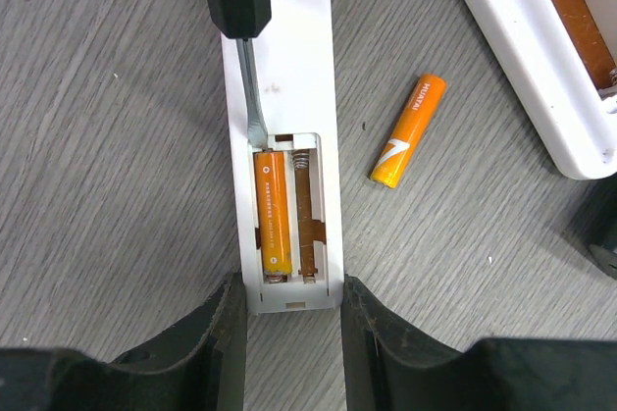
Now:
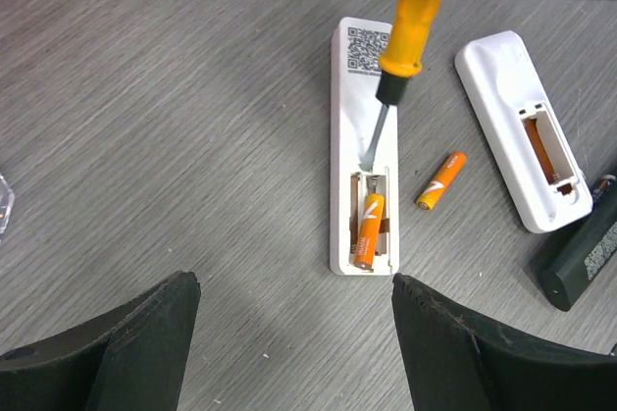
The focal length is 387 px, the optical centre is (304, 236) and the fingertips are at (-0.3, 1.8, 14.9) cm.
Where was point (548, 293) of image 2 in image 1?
[603, 265]
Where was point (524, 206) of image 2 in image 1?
[556, 143]
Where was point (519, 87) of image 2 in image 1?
out of view
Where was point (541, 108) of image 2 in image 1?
out of view
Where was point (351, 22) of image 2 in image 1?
out of view
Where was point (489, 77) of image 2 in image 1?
out of view
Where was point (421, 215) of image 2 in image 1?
[382, 195]
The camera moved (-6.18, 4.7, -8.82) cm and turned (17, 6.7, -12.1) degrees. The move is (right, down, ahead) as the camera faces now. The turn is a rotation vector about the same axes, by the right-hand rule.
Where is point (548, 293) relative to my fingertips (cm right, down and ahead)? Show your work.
Same point in image 1: (603, 265)
Lens distortion: small
With the camera's turn undone = (603, 265) rotated by (-17, -6.7, 12.1) degrees = (535, 439)
Disparity in y = 439 - 293 = 146 px
Pixels from centre = 439 - 236 = 203 px
Depth = (focal length * move down - pixels from centre * move ahead) / disparity = (387 * 4.7 - 203 * (-8.82)) / 146 = (1818.9 - (-1790.46)) / 146 = 3609.36 / 146 = 24.7 cm
Right of the camera ~ 15.9 cm
Down from the camera ~ 3.7 cm
From the fingertips = (right, down, depth) - fingertips = (15.9, 3.7, 24.7) - (-0.3, 1.8, 14.9) = (16.2, 1.9, 9.8) cm
Between the fingers? no
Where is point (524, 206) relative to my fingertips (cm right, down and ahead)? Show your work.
Same point in image 1: (556, 143)
Lens distortion: small
With the camera's turn undone = (556, 143) rotated by (-17, -6.7, 12.1) degrees = (496, 307)
Disparity in y = 307 - 206 = 101 px
Pixels from centre = 307 - 236 = 71 px
Depth = (focal length * move down - pixels from centre * move ahead) / disparity = (387 * 4.7 - 71 * (-8.82)) / 101 = (1818.9 - (-626.22)) / 101 = 2445.12 / 101 = 24.2 cm
Right of the camera ~ 13.9 cm
Down from the camera ~ -1.9 cm
From the fingertips = (right, down, depth) - fingertips = (13.9, -1.9, 24.2) - (-0.3, 1.8, 14.9) = (14.2, -3.7, 9.3) cm
Between the fingers? no
